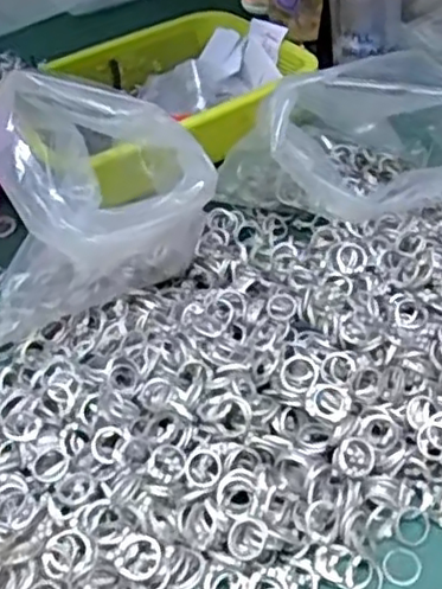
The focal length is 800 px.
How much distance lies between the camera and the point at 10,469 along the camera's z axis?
465 millimetres

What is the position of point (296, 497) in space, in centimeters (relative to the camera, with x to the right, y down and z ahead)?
(4.1, 10.8, 44.1)

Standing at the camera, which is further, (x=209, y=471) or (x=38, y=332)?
(x=38, y=332)

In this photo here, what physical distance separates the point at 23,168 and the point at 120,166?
0.463 ft

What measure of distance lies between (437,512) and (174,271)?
0.796 feet

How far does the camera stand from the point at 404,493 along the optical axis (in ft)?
1.433

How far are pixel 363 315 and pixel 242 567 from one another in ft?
0.532

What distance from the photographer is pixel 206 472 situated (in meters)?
0.449

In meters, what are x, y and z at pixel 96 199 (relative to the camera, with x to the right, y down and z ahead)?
(-0.083, -0.064, 0.540)

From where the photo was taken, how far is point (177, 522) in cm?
43.4

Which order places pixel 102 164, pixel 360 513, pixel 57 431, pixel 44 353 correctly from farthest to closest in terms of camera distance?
pixel 102 164 → pixel 44 353 → pixel 57 431 → pixel 360 513

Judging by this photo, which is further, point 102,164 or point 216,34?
point 216,34

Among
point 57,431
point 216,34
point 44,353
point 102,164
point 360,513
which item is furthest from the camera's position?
point 216,34

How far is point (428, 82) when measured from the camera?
1.792 ft

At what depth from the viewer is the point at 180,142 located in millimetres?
519

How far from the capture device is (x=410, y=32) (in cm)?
85.5

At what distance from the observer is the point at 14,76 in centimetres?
53.0

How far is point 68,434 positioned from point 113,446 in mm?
32

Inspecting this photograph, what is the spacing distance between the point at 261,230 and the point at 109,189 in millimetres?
125

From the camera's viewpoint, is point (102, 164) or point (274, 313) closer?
point (274, 313)

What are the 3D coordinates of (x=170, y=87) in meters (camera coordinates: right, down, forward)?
(-0.050, -0.201, 0.761)

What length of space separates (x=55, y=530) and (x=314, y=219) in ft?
1.031

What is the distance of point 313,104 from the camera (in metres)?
0.575
